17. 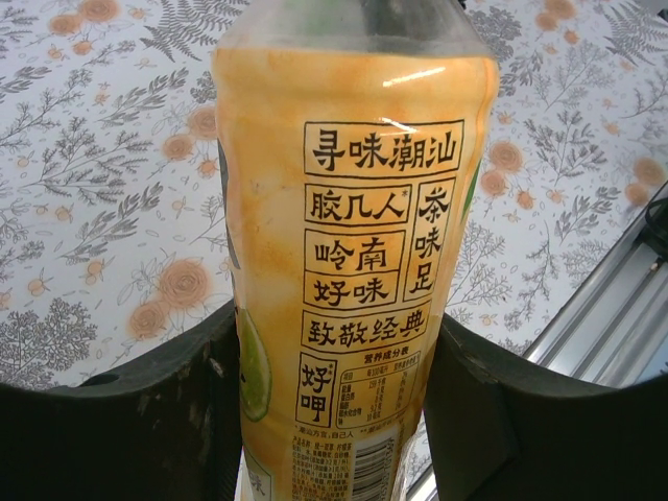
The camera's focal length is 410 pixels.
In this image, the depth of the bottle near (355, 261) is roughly 7.7 centimetres.
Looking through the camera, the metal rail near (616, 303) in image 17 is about 41.3 centimetres away.
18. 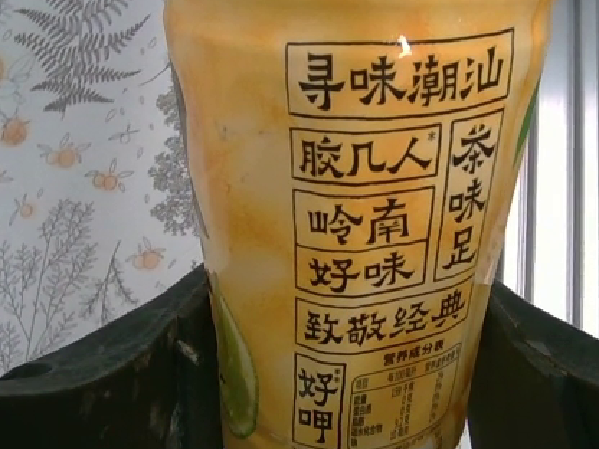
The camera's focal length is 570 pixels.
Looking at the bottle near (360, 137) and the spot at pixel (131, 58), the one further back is the spot at pixel (131, 58).
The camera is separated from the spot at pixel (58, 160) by 39.2 centimetres.
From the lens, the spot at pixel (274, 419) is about 9.7 centimetres away.
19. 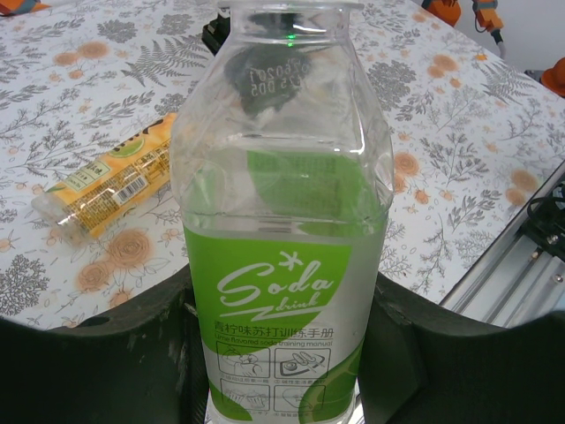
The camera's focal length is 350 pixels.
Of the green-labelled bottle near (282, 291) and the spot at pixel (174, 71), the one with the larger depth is the spot at pixel (174, 71).
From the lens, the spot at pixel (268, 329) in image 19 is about 9.1 centimetres away.
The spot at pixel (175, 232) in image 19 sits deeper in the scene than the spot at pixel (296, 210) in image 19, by 29.7 centimetres.
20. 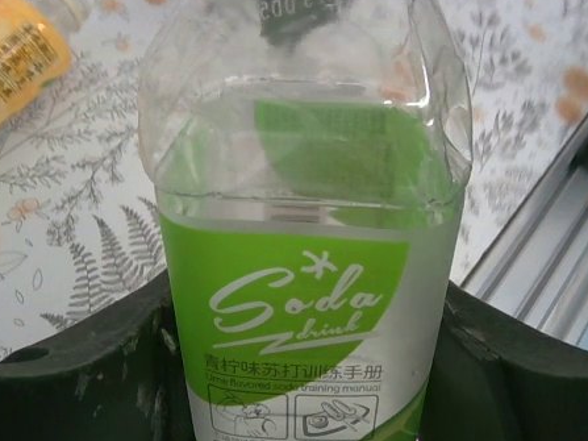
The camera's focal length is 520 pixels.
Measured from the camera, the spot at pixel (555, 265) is 40.2 centimetres away.
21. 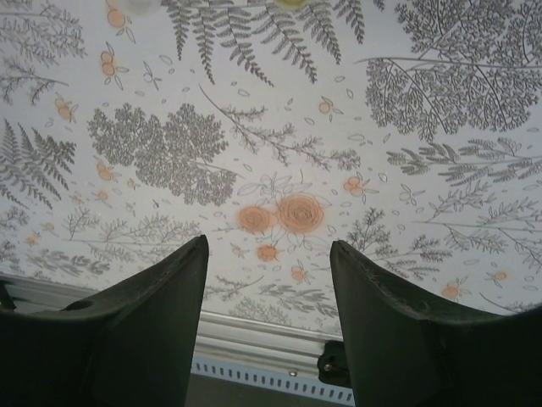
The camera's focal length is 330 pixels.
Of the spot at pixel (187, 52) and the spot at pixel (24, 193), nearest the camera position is the spot at pixel (187, 52).
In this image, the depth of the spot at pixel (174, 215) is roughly 31.1 centimetres.
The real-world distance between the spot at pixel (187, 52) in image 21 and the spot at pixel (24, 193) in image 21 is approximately 23.5 centimetres.
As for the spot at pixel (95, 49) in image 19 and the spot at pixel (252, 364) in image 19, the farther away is the spot at pixel (95, 49) in image 19.
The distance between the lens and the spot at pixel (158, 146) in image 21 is 27.5 centimetres.
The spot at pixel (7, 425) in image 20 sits 5.0 centimetres from the camera.
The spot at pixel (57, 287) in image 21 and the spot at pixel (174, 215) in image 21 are 21.8 centimetres apart.
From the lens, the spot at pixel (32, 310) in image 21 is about 44.4 centimetres away.
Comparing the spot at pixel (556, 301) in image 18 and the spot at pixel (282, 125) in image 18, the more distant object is the spot at pixel (556, 301) in image 18.
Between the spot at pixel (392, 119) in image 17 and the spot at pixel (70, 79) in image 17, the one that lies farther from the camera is the spot at pixel (70, 79) in image 17.
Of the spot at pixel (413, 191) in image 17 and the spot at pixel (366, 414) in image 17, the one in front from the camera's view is the spot at pixel (413, 191) in image 17.
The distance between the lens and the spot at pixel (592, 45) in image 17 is 54.3 centimetres.
